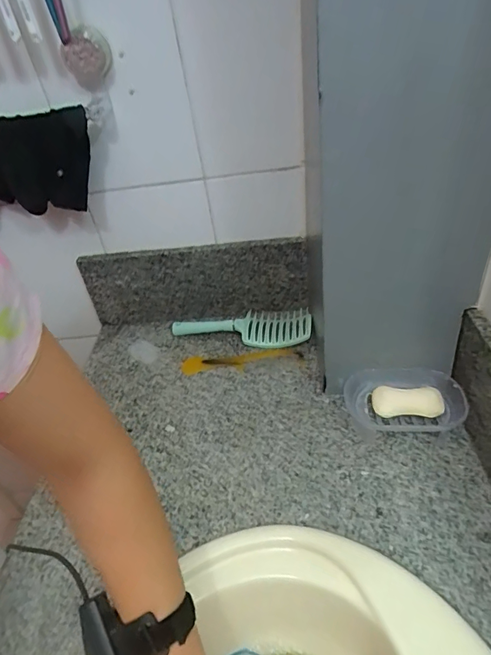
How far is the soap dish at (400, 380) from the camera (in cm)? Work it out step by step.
Edges: (343, 400), (467, 400)
Real size parallel to the image plane: about 17.2 cm
Size in pixels = 467 - 343 = 124 px
Focal length: about 430 px
Depth = focal length * real size / size in pixels = 430 * 17.2 / 124 = 59.6 cm
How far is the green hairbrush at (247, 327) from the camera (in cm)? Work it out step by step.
Edges: (171, 333), (311, 328)
Real size parallel to the image plane: about 25.5 cm
Size in pixels = sqrt((311 - 171)^2 + (333 - 328)^2) = 140 px
Depth = focal length * real size / size in pixels = 430 * 25.5 / 140 = 78.3 cm
